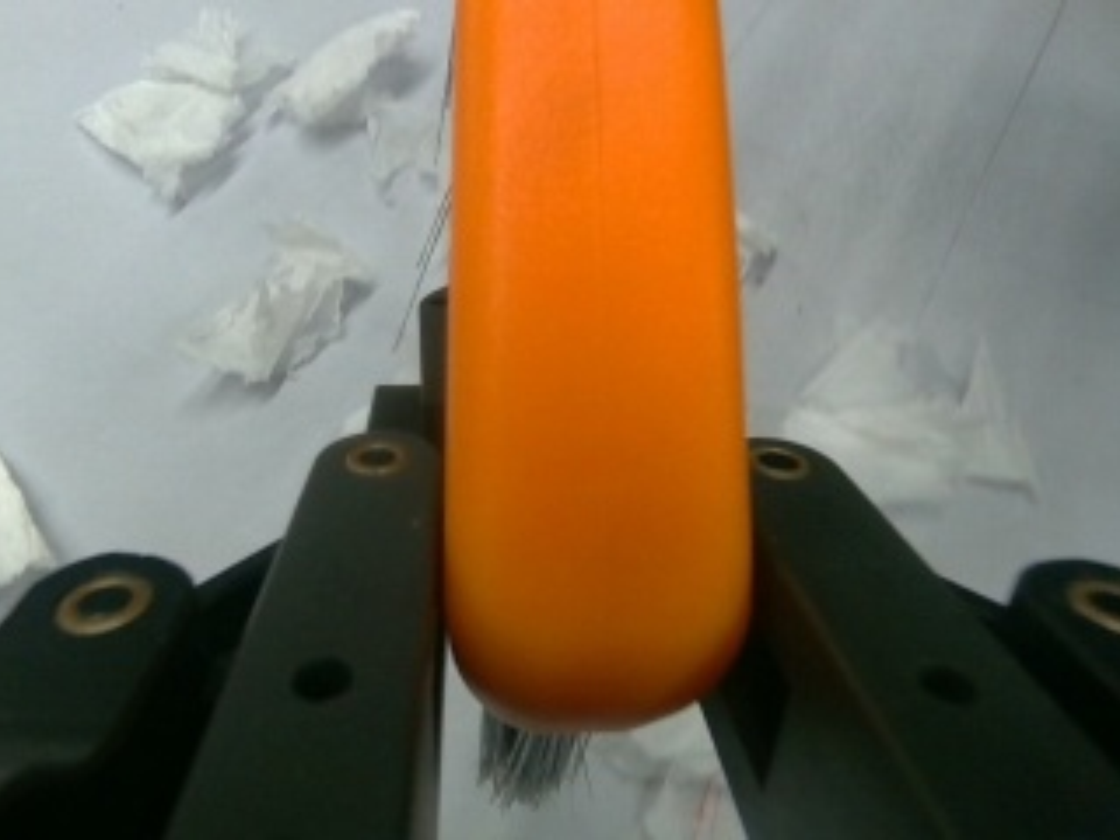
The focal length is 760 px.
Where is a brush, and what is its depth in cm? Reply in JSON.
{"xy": [600, 498], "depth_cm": 6.9}
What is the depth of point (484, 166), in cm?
7.5
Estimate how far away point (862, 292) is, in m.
0.223
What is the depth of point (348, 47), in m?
0.250
